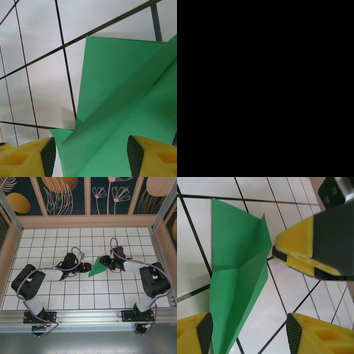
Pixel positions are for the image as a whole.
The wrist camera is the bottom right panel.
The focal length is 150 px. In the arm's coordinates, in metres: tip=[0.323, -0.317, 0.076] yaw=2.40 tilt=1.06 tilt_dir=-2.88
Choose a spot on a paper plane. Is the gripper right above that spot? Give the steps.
Paper plane: at (237, 273)
Going straight down, the gripper lands at: (201, 319)
Offset right in the picture ≈ 0.033 m
Offset up in the picture ≈ 0.052 m
Picture right, in the arm's axes = (cos(yaw), sin(yaw)) = (cos(2.40), sin(2.40)) = (-0.737, 0.675)
Picture up, in the arm's axes = (-sin(yaw), cos(yaw)) = (-0.675, -0.737)
Move = offset right * picture right + offset up * picture up = 0.033 * (-0.737, 0.675) + 0.052 * (-0.675, -0.737) = (-0.059, -0.016) m
New position = tip + move = (0.323, -0.317) + (-0.059, -0.016) = (0.264, -0.333) m
Length of the move = sqrt((-0.059)^2 + (-0.016)^2) = 0.061 m
Lined up (within 0.02 m)? 0.061 >= 0.02, so no
